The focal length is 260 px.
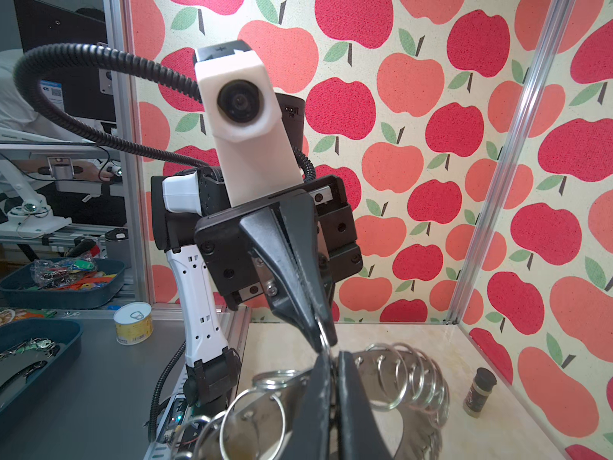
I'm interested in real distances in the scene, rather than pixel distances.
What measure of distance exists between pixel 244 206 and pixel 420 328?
2.781 ft

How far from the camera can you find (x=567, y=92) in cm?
57.3

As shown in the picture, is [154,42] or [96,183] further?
[96,183]

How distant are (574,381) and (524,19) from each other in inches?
33.44

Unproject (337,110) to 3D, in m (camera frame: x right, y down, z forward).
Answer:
(0.083, -0.290, 0.653)

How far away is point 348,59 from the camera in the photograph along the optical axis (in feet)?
2.004

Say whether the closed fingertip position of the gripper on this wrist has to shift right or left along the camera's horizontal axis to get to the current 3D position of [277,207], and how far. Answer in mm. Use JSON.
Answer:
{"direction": "left", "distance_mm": 26}

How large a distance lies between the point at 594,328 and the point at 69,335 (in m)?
1.171

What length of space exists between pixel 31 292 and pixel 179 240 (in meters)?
0.566

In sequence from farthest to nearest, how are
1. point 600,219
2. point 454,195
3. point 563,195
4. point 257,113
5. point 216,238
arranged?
point 454,195 > point 563,195 > point 600,219 > point 216,238 > point 257,113

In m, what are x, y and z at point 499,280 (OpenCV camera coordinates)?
(0.603, 0.147, 0.748)

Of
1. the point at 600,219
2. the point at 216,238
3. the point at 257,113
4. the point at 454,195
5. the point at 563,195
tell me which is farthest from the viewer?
the point at 454,195

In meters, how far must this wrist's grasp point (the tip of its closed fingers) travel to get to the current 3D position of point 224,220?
0.097

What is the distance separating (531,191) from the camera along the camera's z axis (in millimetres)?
656

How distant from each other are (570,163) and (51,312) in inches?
54.07

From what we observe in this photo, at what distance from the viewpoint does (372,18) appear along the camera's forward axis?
58.2cm

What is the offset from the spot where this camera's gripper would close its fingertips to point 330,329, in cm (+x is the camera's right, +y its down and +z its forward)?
(0.1, -1.0, 0.7)

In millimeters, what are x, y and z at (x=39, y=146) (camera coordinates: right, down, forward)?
(-646, -193, 697)

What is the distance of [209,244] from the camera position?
15.9 cm

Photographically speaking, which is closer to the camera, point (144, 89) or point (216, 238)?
point (216, 238)

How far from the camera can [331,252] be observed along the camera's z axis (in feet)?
0.610

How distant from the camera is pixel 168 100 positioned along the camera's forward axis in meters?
0.642

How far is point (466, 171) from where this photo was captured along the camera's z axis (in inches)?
29.02

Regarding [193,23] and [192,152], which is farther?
[192,152]

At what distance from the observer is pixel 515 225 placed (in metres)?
0.704

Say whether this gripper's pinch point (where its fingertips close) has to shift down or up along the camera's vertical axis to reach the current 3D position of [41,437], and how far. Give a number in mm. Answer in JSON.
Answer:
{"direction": "down", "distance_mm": 285}

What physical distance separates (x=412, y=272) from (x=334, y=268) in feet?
2.503
